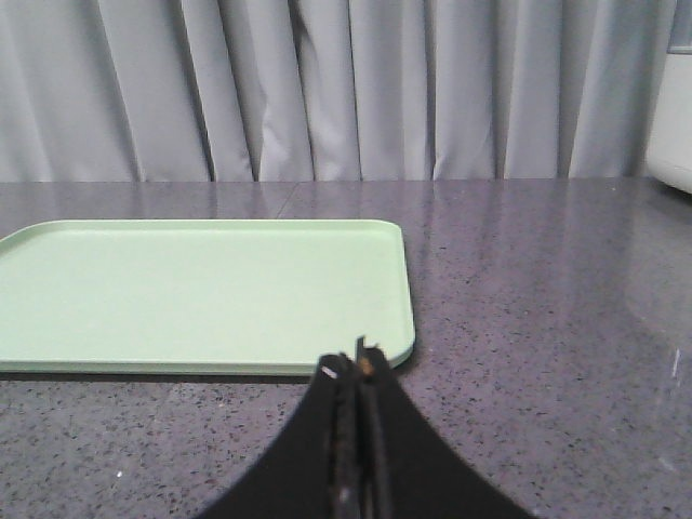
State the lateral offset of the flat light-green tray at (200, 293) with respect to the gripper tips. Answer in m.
Left: 0.113 m.
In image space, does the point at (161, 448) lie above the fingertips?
No.
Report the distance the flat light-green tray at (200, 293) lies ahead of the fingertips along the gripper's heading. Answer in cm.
About 27.0 cm.
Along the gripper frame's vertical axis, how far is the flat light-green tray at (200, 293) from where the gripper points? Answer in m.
Down: 0.105 m.
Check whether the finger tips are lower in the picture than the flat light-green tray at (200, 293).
Yes.
